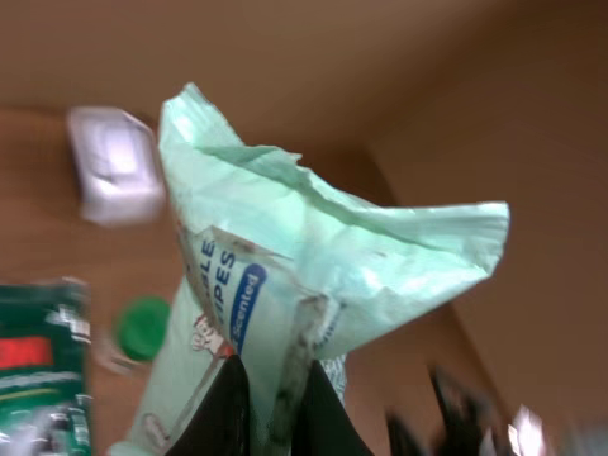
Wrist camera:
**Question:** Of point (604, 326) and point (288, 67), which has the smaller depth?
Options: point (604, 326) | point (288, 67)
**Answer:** point (288, 67)

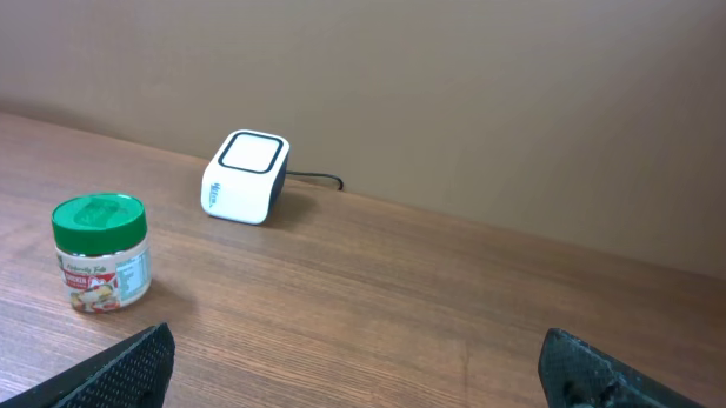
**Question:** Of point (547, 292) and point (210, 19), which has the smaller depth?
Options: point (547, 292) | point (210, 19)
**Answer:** point (547, 292)

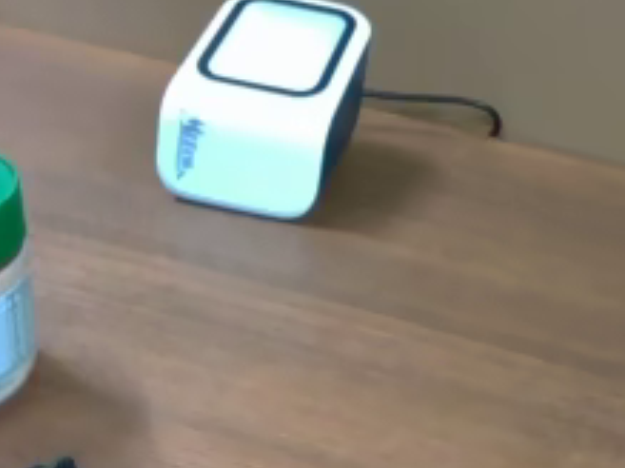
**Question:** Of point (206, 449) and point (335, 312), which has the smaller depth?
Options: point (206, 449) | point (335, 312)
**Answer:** point (206, 449)

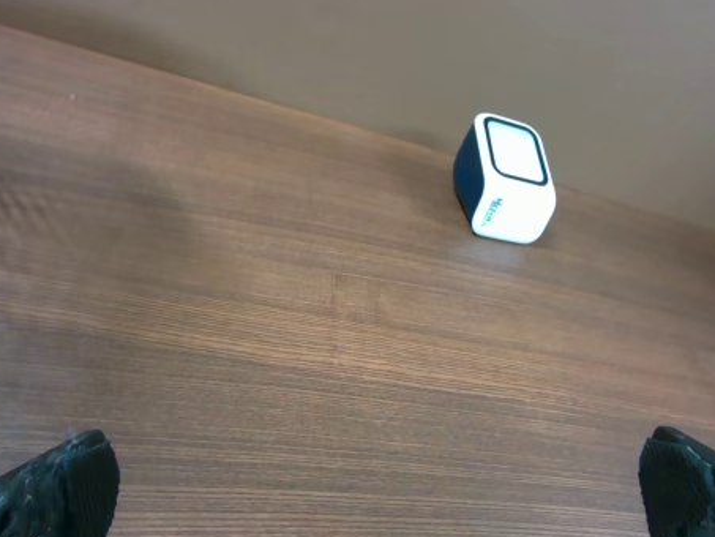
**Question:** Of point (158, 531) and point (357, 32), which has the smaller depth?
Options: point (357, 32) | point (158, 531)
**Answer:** point (158, 531)

